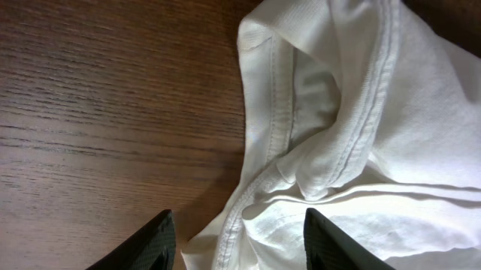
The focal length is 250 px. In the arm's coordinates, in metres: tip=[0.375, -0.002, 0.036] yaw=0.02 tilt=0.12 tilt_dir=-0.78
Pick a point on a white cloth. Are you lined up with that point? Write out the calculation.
White cloth: at (363, 86)
Going straight down, the gripper lands at: (233, 153)
Gap right in the picture ≈ 0.043 m
Gap up in the picture ≈ 0.049 m
Picture right, in the arm's axes = (cos(yaw), sin(yaw)) = (cos(0.02), sin(0.02)) = (1.000, 0.020)
Picture up, in the arm's axes = (-sin(yaw), cos(yaw)) = (-0.020, 1.000)
Move = gap right × picture right + gap up × picture up = 0.043 × (1.000, 0.020) + 0.049 × (-0.020, 1.000) = (0.042, 0.050) m
Target = tip + move = (0.375, -0.002) + (0.042, 0.050) = (0.417, 0.048) m
Distance to move = √(0.042² + 0.050²) = 0.065 m
Lined up (within 0.02 m)? 0.065 ≥ 0.02, so no
